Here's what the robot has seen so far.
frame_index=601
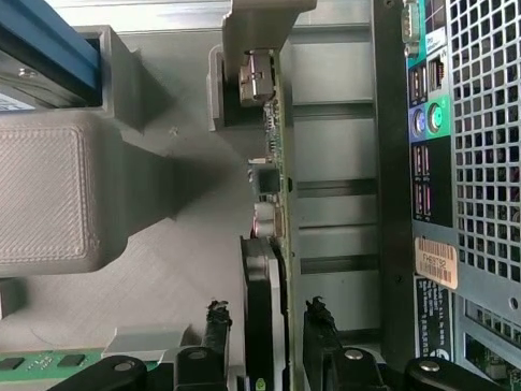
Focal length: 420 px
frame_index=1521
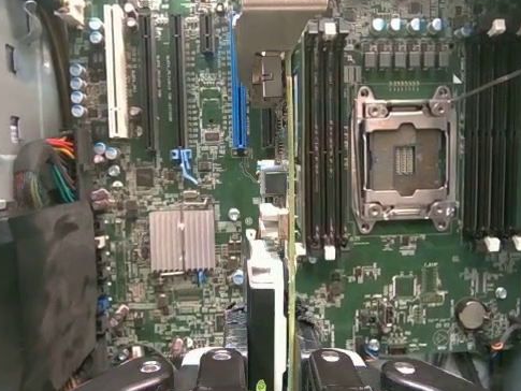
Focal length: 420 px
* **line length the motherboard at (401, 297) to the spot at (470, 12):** 8.2in
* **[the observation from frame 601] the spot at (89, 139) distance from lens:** 2.8in
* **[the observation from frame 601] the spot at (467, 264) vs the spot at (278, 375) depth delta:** 0.8in
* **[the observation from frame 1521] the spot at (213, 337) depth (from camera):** 12.0in
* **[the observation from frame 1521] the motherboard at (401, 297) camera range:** 12.2in
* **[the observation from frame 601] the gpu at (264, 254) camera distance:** 5.6in
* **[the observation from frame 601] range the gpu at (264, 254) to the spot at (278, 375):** 1.6in
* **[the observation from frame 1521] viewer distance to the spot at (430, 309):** 12.3in
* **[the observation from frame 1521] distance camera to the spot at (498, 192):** 12.0in
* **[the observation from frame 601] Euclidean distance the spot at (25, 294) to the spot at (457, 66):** 8.7in
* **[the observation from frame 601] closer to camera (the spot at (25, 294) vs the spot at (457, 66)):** the spot at (457, 66)
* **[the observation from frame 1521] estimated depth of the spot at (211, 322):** 11.9in
